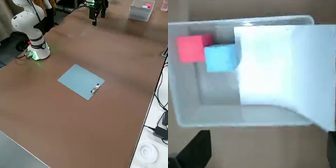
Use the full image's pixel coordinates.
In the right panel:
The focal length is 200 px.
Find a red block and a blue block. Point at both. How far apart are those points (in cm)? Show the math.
Red block: at (193, 47), depth ≈ 45.4 cm
Blue block: at (222, 57), depth ≈ 45.7 cm
Gap in the image plane ≈ 6.8 cm
Depth gap = 45.7 − 45.4 = 0.3 cm
Distance = √(gap in the image plane² + depth gap²) = √(6.8² + 0.3²) = 6.8 cm
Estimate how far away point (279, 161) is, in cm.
58.5
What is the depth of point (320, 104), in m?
0.396
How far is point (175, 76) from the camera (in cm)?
45.3
